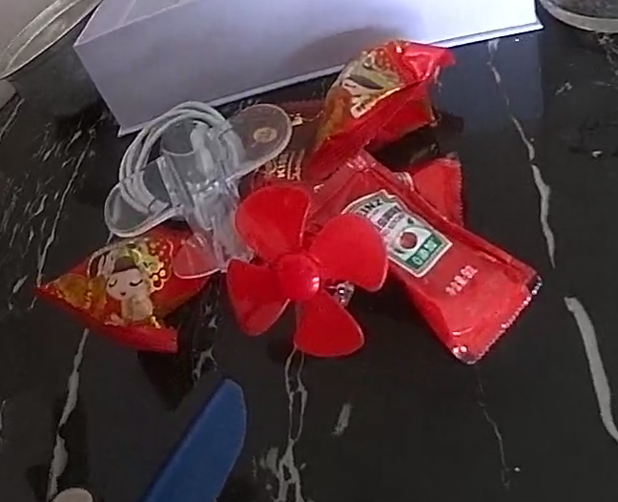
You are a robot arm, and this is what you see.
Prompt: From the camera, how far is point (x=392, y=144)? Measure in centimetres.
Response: About 23.0 centimetres

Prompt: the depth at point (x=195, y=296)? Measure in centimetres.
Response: About 21.7 centimetres

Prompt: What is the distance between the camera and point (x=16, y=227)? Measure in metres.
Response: About 0.292 metres

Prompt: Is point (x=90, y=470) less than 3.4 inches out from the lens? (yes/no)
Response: No

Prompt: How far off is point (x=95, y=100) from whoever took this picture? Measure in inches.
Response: About 12.7 inches

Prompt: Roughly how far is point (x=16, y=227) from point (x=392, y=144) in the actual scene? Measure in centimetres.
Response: About 20.6 centimetres

